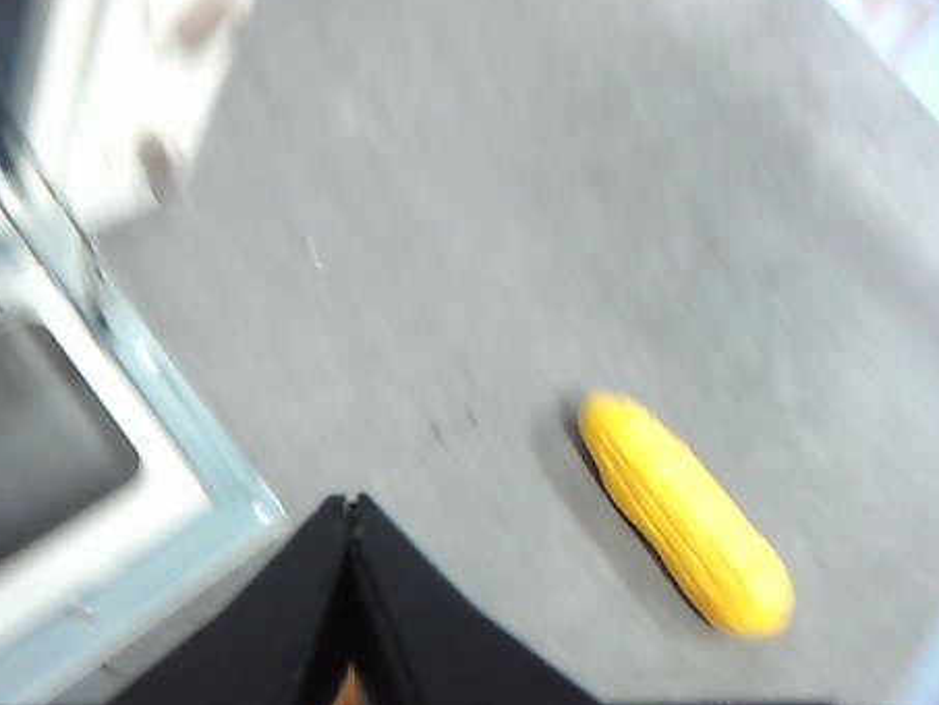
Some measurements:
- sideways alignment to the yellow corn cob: right by 18 centimetres
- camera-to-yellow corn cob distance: 46 centimetres
